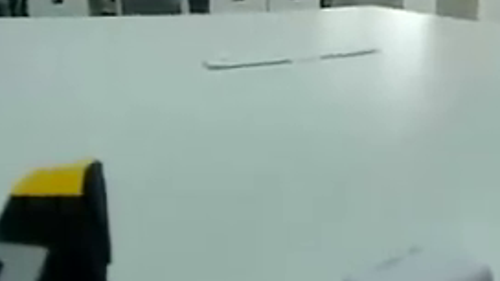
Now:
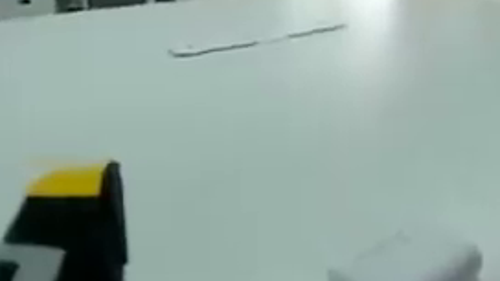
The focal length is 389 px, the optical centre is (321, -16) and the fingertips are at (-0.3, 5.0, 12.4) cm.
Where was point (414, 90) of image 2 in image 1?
[443, 118]
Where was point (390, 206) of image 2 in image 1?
[408, 227]
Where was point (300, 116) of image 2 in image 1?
[328, 137]
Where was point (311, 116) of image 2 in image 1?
[339, 137]
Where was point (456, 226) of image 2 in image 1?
[470, 245]
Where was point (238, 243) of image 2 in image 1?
[253, 252]
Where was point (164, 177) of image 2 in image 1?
[180, 184]
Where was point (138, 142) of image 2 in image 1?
[158, 147]
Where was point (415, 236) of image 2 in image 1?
[428, 251]
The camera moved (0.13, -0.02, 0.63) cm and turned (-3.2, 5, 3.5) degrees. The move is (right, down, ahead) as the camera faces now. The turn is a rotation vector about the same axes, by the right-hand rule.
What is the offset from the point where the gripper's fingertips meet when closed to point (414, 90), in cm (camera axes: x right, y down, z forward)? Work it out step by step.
Match in image 1: (443, 118)
Lens distortion: too large to triangulate
Estimated depth: about 36.0 cm
Right of the camera: about 9.0 cm
Down from the camera: about 10.3 cm
Offset = (right, down, depth) - fingertips = (9.0, 10.3, 36.0) - (-0.3, 5.0, 12.4) = (9.3, 5.3, 23.6) cm
Between the fingers? no
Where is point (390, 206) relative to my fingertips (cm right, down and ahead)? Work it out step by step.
Match in image 1: (408, 227)
Lens distortion: too large to triangulate
Estimated depth: about 18.8 cm
Right of the camera: about 3.8 cm
Down from the camera: about 12.3 cm
Offset = (right, down, depth) - fingertips = (3.8, 12.3, 18.8) - (-0.3, 5.0, 12.4) = (4.1, 7.3, 6.4) cm
Between the fingers? no
